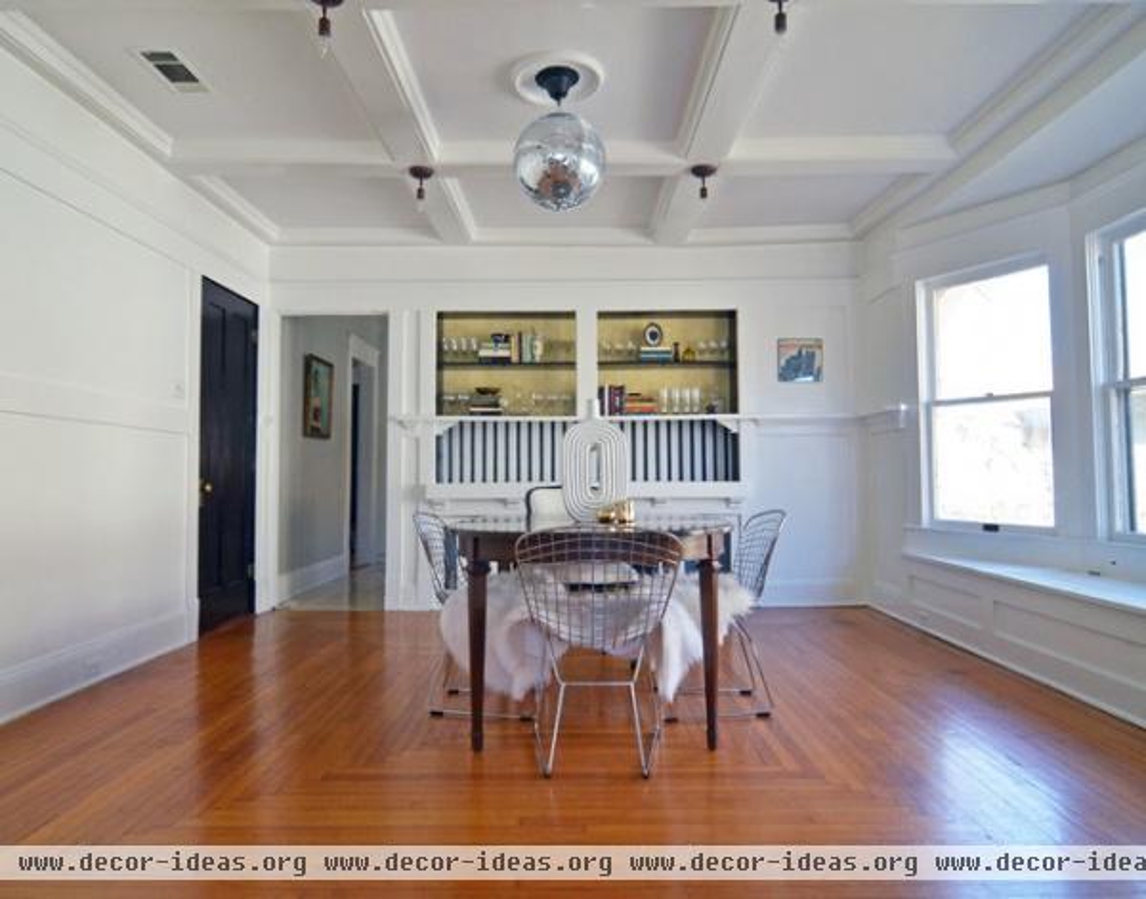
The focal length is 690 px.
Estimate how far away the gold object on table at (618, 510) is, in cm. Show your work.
Edge pixels: (597, 514), (635, 513)
Real span ≈ 16.2 cm
Span in pixels = sqrt((635 - 597)^2 + (514 - 513)^2) = 38 px
Distance from the camera = focal length * real span / span in pixels = 690 * 16.2 / 38 = 294.2 cm
